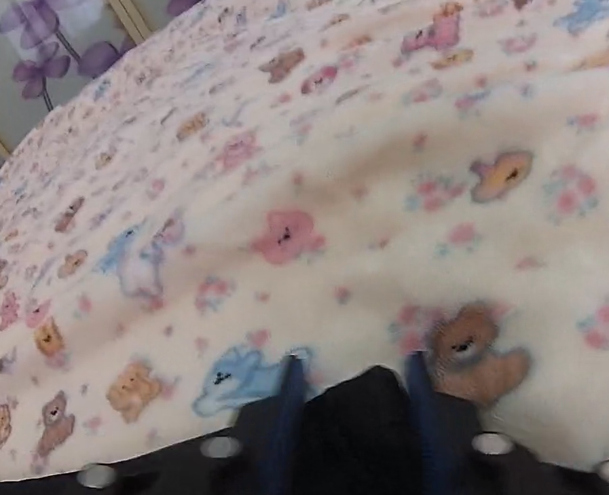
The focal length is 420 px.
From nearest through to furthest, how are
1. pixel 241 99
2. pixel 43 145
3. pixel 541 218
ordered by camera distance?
pixel 541 218 → pixel 241 99 → pixel 43 145

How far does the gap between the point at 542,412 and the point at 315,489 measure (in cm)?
6.1

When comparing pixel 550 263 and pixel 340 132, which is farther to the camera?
pixel 340 132

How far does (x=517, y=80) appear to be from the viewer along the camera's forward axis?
15.2 cm

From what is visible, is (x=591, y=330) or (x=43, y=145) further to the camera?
(x=43, y=145)

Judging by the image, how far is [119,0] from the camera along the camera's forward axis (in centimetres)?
145.1

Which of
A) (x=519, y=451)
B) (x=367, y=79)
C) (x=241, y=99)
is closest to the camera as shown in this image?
(x=519, y=451)

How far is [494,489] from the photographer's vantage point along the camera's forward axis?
0.196ft

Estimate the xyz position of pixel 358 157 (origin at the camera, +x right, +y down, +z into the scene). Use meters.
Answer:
(0.022, -0.038, 0.174)

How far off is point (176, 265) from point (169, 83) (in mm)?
387

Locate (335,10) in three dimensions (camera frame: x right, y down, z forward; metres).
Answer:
(0.023, -0.229, 0.359)

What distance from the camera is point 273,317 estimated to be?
152 millimetres

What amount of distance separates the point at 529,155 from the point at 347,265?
0.249 ft

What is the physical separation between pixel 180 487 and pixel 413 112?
164 millimetres

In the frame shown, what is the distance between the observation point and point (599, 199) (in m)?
0.105

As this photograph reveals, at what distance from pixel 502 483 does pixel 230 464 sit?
49 millimetres

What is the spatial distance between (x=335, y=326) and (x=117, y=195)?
25.1 cm

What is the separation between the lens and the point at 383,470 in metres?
0.091

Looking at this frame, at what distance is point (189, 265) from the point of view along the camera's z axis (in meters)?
0.187

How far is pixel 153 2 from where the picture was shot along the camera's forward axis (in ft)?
4.953

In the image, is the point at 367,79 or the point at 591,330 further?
the point at 367,79

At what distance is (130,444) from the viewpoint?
0.483 ft

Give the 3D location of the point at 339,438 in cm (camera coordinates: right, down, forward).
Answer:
(0.8, 5.0, 10.2)
